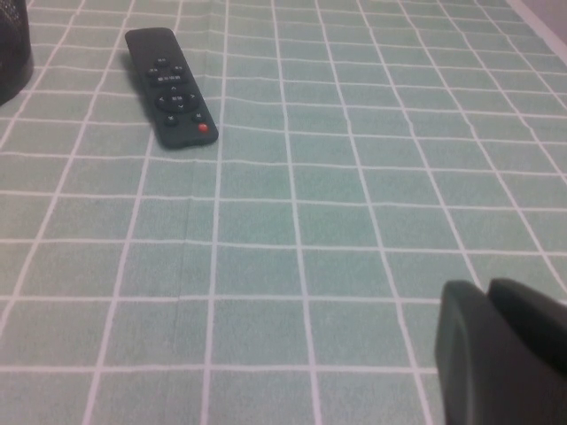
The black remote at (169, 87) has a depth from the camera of 41.9 centimeters.
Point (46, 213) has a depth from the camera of 32.8 centimeters.
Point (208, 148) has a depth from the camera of 39.1 centimeters.
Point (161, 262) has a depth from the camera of 30.5 centimeters.
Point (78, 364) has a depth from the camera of 25.3 centimeters.
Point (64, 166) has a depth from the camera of 36.2 centimeters.
